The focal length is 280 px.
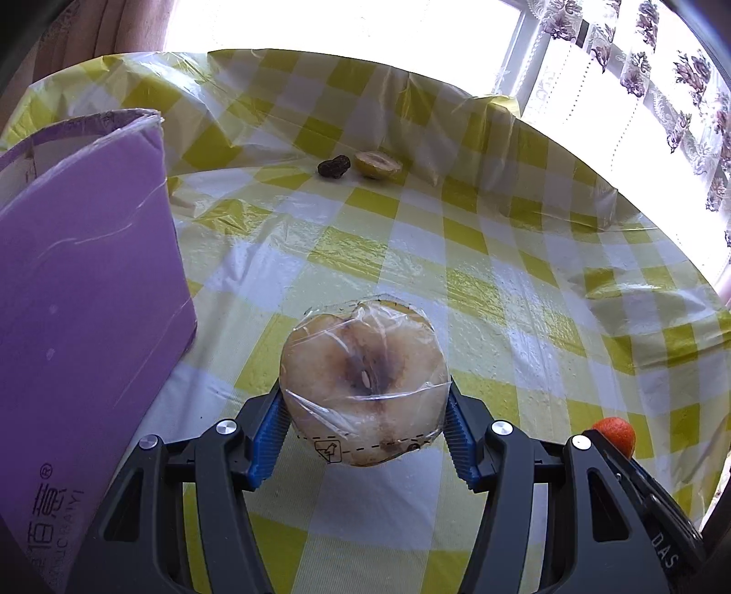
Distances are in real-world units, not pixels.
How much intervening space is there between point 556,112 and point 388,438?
569mm

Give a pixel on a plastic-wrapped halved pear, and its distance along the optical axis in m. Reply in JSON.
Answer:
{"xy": [362, 381], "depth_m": 0.094}

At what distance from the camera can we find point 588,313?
0.284 m

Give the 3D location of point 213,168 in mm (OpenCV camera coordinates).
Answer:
(-187, -164, 277)

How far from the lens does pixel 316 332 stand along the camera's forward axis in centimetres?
10.4

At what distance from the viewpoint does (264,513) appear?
9.1cm

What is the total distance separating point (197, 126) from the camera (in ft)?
0.784

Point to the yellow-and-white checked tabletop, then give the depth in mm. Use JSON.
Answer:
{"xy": [480, 283], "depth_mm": 252}

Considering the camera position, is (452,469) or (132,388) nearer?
(132,388)

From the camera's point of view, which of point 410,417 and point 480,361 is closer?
point 410,417

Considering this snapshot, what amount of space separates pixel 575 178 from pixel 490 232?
213 mm

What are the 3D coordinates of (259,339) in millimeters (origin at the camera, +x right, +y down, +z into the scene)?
(-62, 21, 153)

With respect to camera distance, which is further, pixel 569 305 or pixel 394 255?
pixel 569 305

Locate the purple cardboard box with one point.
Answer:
(82, 292)

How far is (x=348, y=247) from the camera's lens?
236 millimetres

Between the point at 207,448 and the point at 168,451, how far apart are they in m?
0.020

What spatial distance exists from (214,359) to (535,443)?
0.153 metres

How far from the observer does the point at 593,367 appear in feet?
0.701

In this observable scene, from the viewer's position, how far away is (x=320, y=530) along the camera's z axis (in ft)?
0.302

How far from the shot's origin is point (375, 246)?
247 mm
